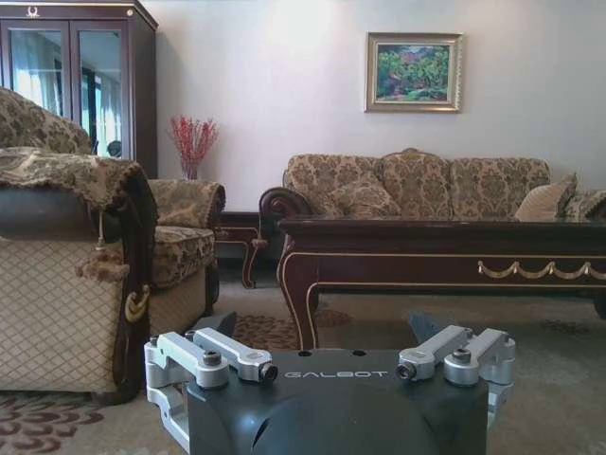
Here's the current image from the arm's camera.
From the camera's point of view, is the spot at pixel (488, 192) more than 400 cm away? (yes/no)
No
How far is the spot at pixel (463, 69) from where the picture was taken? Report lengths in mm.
About 3127 mm
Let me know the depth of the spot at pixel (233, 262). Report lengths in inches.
About 126.8 in
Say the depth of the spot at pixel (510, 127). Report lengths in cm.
About 314.7 cm
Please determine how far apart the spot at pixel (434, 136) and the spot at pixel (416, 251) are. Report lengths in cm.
About 233.1 cm
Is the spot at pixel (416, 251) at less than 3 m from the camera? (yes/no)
Yes
